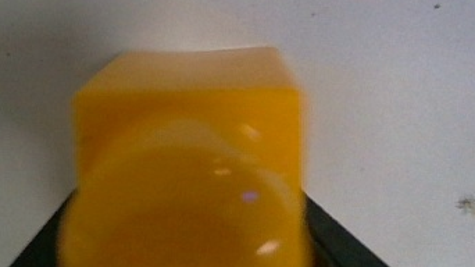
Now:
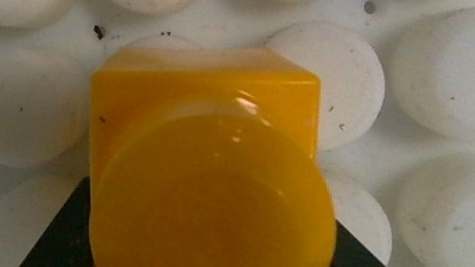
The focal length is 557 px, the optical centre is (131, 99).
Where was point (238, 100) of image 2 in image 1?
moved
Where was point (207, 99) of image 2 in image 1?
moved
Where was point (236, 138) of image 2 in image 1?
moved
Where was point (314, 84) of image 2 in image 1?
moved
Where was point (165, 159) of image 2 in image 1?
moved
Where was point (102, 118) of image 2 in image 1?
moved
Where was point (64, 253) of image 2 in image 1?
on the gripper
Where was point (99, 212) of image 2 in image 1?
on the gripper
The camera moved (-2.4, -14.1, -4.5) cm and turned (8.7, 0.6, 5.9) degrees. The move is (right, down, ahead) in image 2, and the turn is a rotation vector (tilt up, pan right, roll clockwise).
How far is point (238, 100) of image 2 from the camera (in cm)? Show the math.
Same point in image 1: it moved, so can't triangulate
Depth by eye ≈ 7.3 cm
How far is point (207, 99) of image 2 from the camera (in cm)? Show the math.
Same point in image 1: it moved, so can't triangulate
Depth by eye ≈ 7.2 cm
